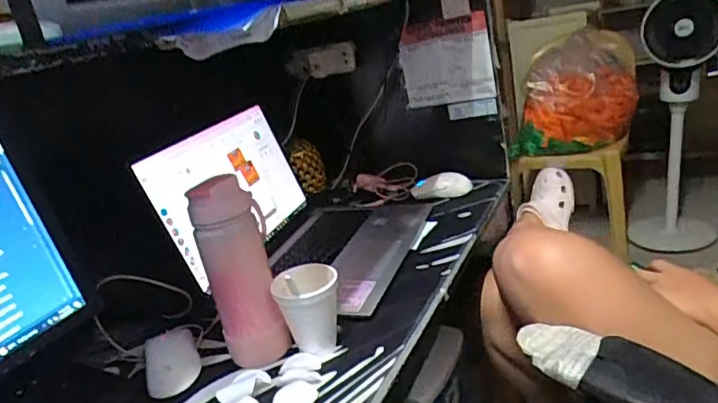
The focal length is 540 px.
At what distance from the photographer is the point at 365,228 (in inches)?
35.88

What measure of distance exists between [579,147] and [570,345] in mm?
1354

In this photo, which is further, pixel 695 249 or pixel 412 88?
pixel 695 249

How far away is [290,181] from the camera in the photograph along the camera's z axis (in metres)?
1.072

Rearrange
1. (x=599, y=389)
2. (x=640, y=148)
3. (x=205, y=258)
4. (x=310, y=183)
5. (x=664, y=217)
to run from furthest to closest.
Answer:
1. (x=640, y=148)
2. (x=664, y=217)
3. (x=310, y=183)
4. (x=205, y=258)
5. (x=599, y=389)

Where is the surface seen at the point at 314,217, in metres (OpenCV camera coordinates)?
(-0.085, 0.030, 1.035)

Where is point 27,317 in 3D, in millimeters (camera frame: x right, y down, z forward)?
(-378, 132, 621)

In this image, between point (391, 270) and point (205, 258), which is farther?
point (391, 270)

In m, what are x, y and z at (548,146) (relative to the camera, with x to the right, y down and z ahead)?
(0.651, -0.188, 1.874)

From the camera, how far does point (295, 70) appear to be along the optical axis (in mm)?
1164

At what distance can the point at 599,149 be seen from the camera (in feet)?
6.054

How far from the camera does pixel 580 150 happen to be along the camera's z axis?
183.6cm

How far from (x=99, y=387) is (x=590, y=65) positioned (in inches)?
69.45

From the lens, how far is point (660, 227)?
2.042m

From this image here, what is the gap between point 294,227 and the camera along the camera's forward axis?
1.007 meters

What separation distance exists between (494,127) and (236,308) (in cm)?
64.0

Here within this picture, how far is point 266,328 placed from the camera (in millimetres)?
659

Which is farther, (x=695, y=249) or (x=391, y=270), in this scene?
(x=695, y=249)

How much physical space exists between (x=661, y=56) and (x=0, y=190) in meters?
1.785

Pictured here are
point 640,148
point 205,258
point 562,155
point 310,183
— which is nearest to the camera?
point 205,258

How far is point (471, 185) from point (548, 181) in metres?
0.170

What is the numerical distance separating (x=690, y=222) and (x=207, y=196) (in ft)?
6.394

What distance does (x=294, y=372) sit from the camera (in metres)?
0.604
